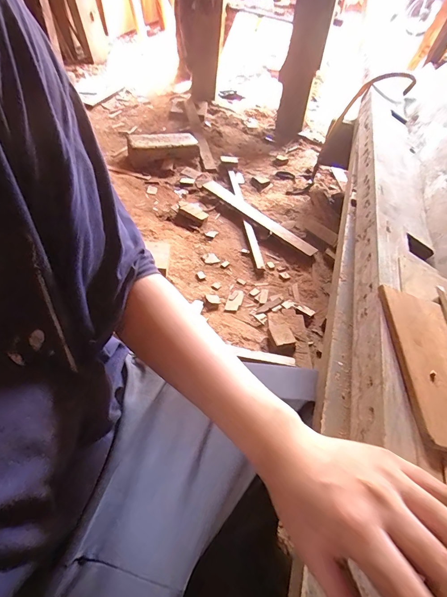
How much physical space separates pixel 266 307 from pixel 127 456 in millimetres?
581

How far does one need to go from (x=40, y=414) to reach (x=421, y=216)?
0.726 m

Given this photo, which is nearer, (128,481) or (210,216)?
(128,481)

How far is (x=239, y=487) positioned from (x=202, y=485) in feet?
0.139

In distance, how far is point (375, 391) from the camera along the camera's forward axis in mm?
378

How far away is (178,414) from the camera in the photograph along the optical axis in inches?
16.80

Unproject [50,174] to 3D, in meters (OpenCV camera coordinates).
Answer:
(-0.131, -0.094, 0.254)

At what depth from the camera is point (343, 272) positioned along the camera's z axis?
573 millimetres

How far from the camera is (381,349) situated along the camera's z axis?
1.333 feet

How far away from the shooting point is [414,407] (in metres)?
0.364

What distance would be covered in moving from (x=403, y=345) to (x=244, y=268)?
2.080 ft

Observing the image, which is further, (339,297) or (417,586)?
(339,297)

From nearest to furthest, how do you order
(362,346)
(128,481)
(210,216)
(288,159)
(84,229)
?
1. (84,229)
2. (128,481)
3. (362,346)
4. (210,216)
5. (288,159)

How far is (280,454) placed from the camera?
255mm

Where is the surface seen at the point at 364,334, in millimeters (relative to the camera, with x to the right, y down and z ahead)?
(187, 48, 450)

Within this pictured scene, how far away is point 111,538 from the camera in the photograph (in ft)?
1.148

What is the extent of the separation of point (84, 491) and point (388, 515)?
297 millimetres

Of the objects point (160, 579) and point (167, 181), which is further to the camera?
point (167, 181)

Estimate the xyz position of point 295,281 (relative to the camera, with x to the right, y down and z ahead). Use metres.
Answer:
(0.208, -0.048, 0.970)

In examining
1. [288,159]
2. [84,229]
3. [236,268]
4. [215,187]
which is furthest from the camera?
[288,159]

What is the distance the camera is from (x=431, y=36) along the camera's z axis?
1.108m

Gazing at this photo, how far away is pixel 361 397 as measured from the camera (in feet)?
1.286

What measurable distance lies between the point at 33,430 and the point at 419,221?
0.707 m
